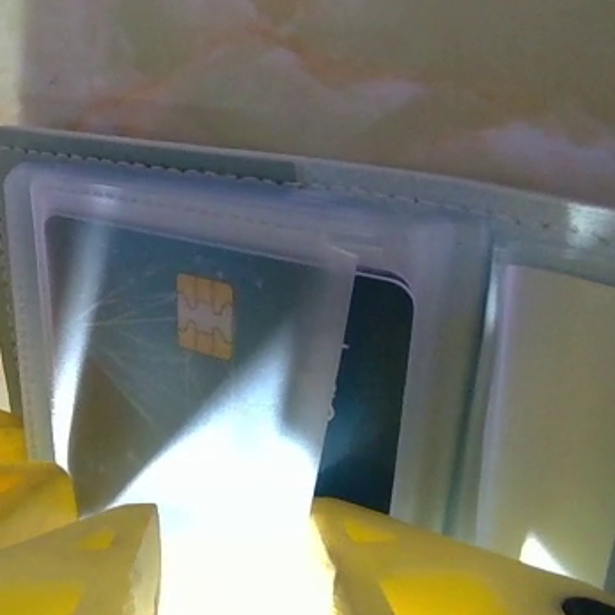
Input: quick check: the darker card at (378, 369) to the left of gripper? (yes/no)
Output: no
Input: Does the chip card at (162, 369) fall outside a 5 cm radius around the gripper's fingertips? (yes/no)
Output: no
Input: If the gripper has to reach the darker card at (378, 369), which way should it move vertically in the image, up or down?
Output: up
